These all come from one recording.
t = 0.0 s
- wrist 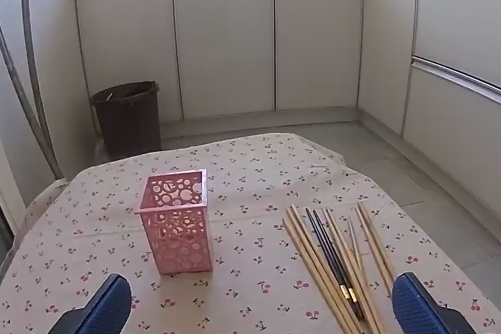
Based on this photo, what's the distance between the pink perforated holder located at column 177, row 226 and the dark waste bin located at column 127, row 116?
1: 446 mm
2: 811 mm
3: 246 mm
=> 2
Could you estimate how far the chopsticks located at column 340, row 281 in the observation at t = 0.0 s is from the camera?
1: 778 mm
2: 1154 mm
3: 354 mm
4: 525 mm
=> 3
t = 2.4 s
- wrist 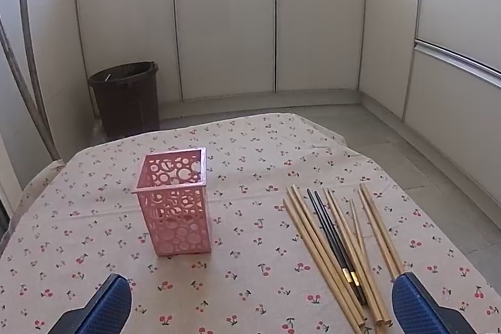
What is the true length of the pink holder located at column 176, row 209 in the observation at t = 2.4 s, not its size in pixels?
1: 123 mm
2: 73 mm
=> 1
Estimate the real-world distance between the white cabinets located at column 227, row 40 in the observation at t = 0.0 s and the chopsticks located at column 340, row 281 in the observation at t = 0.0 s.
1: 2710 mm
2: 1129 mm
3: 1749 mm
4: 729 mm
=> 2
